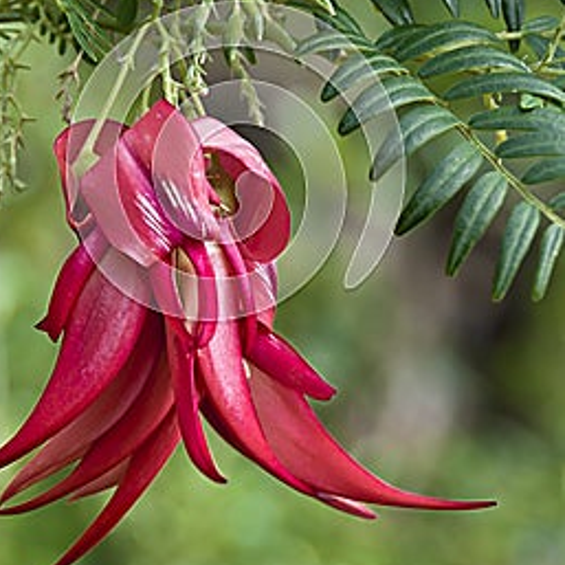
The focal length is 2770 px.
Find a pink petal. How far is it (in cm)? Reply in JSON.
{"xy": [326, 453], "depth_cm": 51.6}
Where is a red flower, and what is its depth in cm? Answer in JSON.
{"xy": [174, 330], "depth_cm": 50.0}
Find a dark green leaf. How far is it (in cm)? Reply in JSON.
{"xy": [431, 38], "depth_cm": 56.7}
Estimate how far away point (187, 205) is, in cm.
50.8
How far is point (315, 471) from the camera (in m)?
0.519
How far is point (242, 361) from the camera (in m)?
0.510
